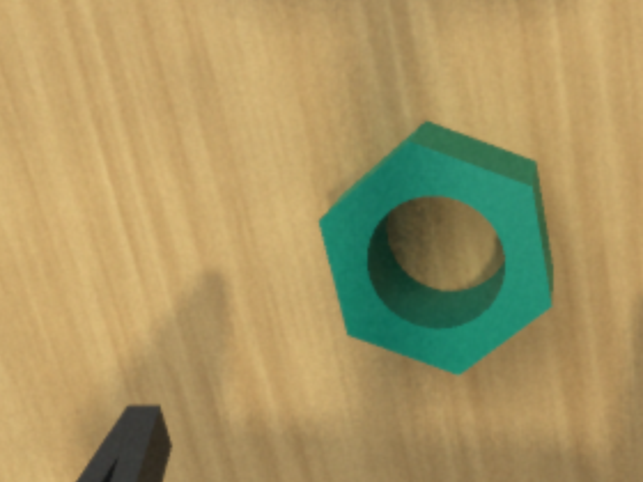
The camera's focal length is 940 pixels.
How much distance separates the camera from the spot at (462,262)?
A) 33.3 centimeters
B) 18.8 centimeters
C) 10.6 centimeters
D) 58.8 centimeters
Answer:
B)
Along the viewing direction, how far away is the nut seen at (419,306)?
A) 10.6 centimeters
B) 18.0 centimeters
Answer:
B)
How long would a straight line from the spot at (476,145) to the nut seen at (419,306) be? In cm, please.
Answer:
3.2 centimeters
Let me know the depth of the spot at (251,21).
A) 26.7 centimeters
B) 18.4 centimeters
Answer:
B)
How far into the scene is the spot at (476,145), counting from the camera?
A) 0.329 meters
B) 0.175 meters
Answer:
B)
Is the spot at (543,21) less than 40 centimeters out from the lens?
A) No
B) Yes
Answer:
B)
